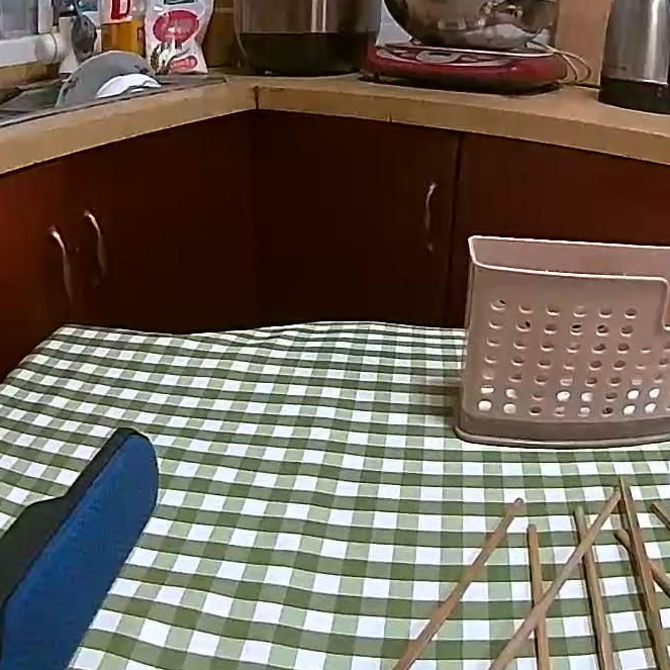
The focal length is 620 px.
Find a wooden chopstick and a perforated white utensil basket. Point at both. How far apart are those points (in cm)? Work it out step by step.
Wooden chopstick: pixel (442, 613), depth ≈ 30.7 cm
Perforated white utensil basket: pixel (581, 335), depth ≈ 42.0 cm
Offset across the image ≈ 17.6 cm
Depth offset = 42.0 − 30.7 = 11.3 cm
Straight-line distance = √(offset across the image² + depth offset²) = √(17.6² + 11.3²) = 20.9 cm
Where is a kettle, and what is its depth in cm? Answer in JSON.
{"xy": [655, 48], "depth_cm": 88.4}
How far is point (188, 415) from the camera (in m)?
0.465
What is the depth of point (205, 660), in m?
0.262
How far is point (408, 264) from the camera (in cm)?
95.1
